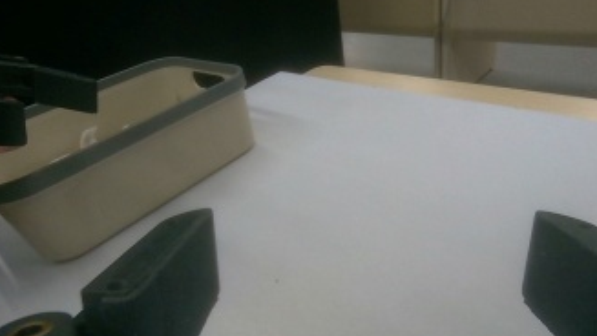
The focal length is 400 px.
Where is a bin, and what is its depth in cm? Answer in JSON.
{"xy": [132, 176], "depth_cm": 36.5}
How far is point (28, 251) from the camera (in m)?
0.375
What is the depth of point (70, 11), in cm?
81.3
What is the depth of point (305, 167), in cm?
42.2
